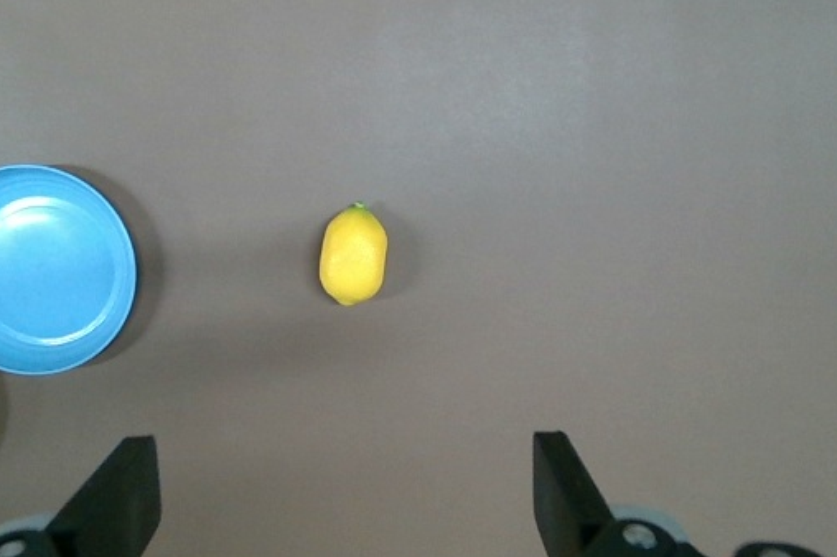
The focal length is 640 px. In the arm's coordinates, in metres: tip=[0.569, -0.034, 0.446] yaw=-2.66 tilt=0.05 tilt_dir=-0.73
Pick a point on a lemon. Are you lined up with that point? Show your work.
Lemon: pixel (355, 239)
Spot straight below the gripper: (380, 246)
Error right in the image ≈ -0.022 m
Error up in the image ≈ 0.007 m
Image right, in the arm's axes = (cos(yaw), sin(yaw)) = (cos(-2.66), sin(-2.66)) = (-0.886, -0.463)
Image up, in the arm's axes = (-sin(yaw), cos(yaw)) = (0.463, -0.886)
Move = error right * image right + error up * image up = -0.022 * (-0.886, -0.463) + 0.007 * (0.463, -0.886) = (0.023, 0.004) m
Target = tip + move = (0.569, -0.034) + (0.023, 0.004) = (0.592, -0.030) m
Length of the move = sqrt(0.023^2 + 0.004^2) = 0.023 m
Lined up (within 0.02 m)? 0.023 >= 0.02, so no
